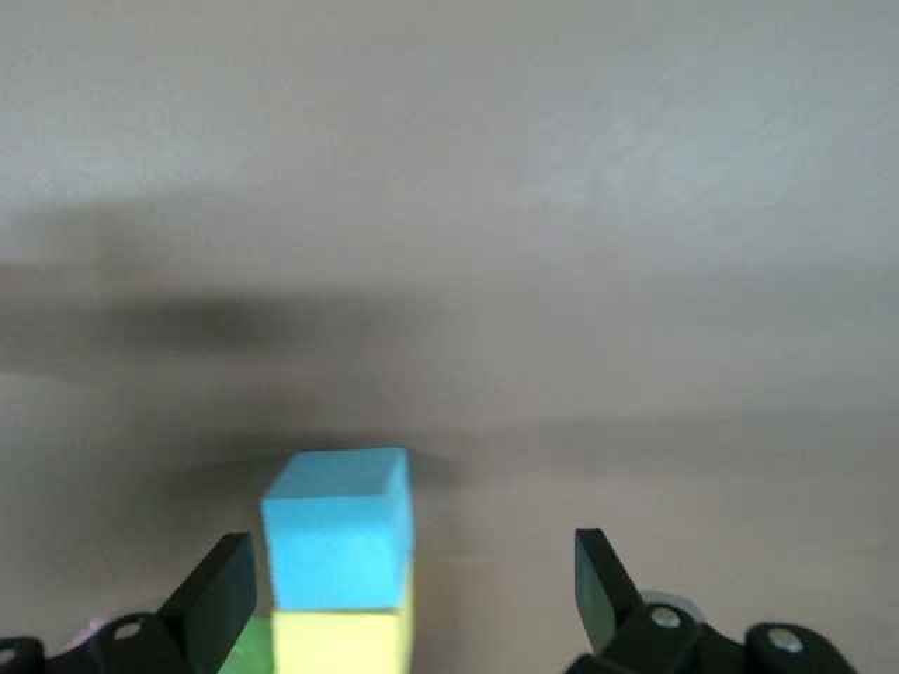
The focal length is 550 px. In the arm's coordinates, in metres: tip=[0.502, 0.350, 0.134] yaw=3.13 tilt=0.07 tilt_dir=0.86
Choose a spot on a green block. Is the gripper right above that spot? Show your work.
Green block: at (250, 653)
Spot straight below the gripper: (442, 403)
Offset right in the image ≈ -0.104 m
Offset up in the image ≈ -0.128 m
Image right, in the arm's axes = (cos(yaw), sin(yaw)) = (cos(3.13), sin(3.13)) = (-1.000, 0.012)
Image up, in the arm's axes = (-sin(yaw), cos(yaw)) = (-0.012, -1.000)
Move = offset right × image right + offset up × image up = -0.104 × (-1.000, 0.012) + (-0.128) × (-0.012, -1.000) = (0.106, 0.127) m
Target = tip + move = (0.502, 0.350) + (0.106, 0.127) = (0.608, 0.477) m
Length of the move = √(0.106² + 0.127²) = 0.165 m
Lined up (within 0.02 m)? 0.165 ≥ 0.02, so no
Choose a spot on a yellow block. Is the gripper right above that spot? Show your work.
Yellow block: at (316, 642)
Spot straight below the gripper: (442, 403)
Offset right in the image ≈ -0.057 m
Offset up in the image ≈ -0.097 m
Image right, in the arm's axes = (cos(yaw), sin(yaw)) = (cos(3.13), sin(3.13)) = (-1.000, 0.012)
Image up, in the arm's axes = (-sin(yaw), cos(yaw)) = (-0.012, -1.000)
Move = offset right × image right + offset up × image up = -0.057 × (-1.000, 0.012) + (-0.097) × (-0.012, -1.000) = (0.058, 0.096) m
Target = tip + move = (0.502, 0.350) + (0.058, 0.096) = (0.560, 0.446) m
Length of the move = √(0.058² + 0.096²) = 0.112 m
Lined up (within 0.02 m)? 0.112 ≥ 0.02, so no
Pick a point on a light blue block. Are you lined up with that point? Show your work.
Light blue block: at (339, 523)
Spot straight below the gripper: (442, 403)
Offset right in the image ≈ -0.045 m
Offset up in the image ≈ -0.037 m
Image right, in the arm's axes = (cos(yaw), sin(yaw)) = (cos(3.13), sin(3.13)) = (-1.000, 0.012)
Image up, in the arm's axes = (-sin(yaw), cos(yaw)) = (-0.012, -1.000)
Move = offset right × image right + offset up × image up = -0.045 × (-1.000, 0.012) + (-0.037) × (-0.012, -1.000) = (0.045, 0.036) m
Target = tip + move = (0.502, 0.350) + (0.045, 0.036) = (0.547, 0.386) m
Length of the move = √(0.045² + 0.036²) = 0.058 m
Lined up (within 0.02 m)? 0.058 ≥ 0.02, so no
